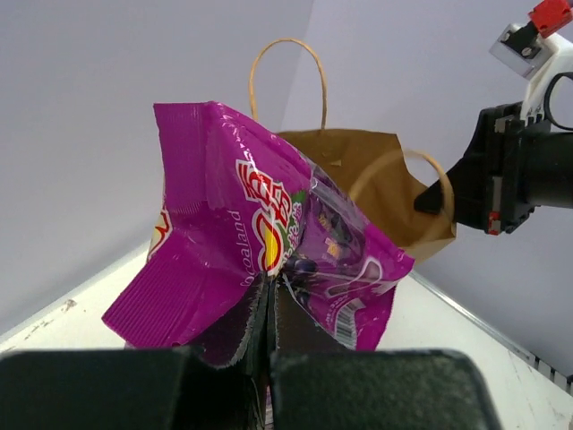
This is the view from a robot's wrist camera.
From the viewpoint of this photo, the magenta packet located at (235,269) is 15.2 cm away.
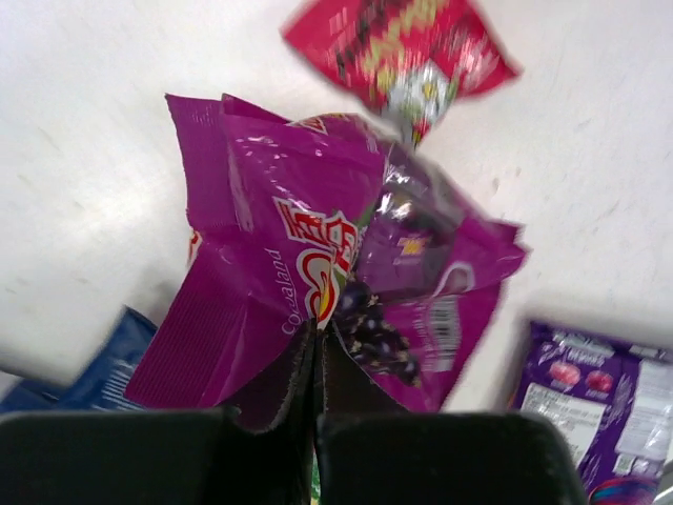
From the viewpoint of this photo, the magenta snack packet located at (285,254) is 14.5 cm away.
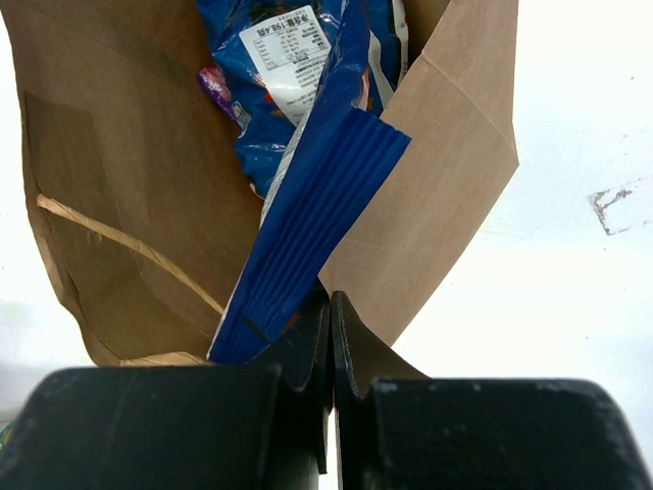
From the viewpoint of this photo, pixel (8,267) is 43.8 cm away.
